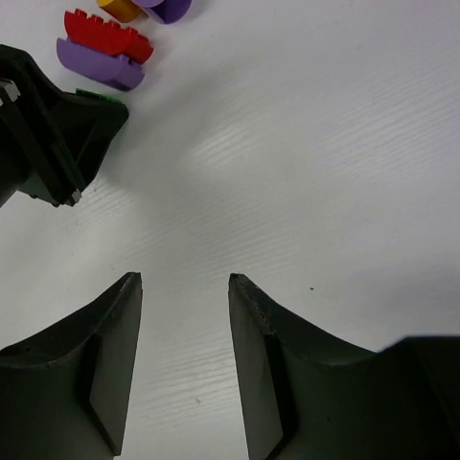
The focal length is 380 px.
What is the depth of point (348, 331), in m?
0.256
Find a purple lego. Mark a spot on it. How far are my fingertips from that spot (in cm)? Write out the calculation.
Where the fingertips would meet: at (183, 281), depth ≈ 14.9 cm
Purple lego: at (117, 72), depth ≈ 26.9 cm
Ahead = object depth − fingertip depth = 26.9 − 14.9 = 12.0 cm
Right of the fingertips ≈ -4.7 cm
Down from the fingertips ≈ -13.2 cm
Straight-line distance = √(ahead² + right² + down²) = √(12.0² + (-4.7)² + (-13.2)²) = 18.4 cm
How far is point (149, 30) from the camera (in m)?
0.286
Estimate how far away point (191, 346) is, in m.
0.304
